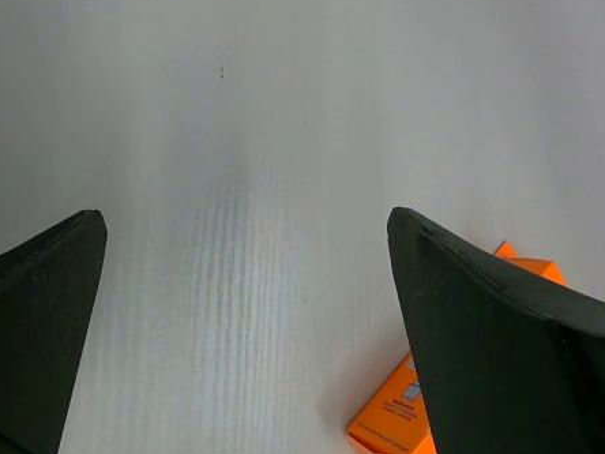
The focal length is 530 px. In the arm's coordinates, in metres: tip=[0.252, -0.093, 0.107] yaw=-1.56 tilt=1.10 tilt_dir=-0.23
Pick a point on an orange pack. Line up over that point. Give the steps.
Orange pack: pixel (390, 434)
Where the gripper would land: (159, 233)
Offset right in the image ≈ 0.103 m
Offset up in the image ≈ -0.089 m
Image right, in the arm's axes = (cos(yaw), sin(yaw)) = (cos(-1.56), sin(-1.56)) = (0.011, -1.000)
Image up, in the arm's axes = (-sin(yaw), cos(yaw)) = (1.000, 0.011)
Move = offset right × image right + offset up × image up = 0.103 × (0.011, -1.000) + (-0.089) × (1.000, 0.011) = (-0.088, -0.104) m
Target = tip + move = (0.252, -0.093) + (-0.088, -0.104) = (0.164, -0.197) m
Length of the move = √((-0.088)² + (-0.104)²) = 0.136 m
Lined up before moving (within 0.02 m)? 0.136 ≥ 0.02, so no
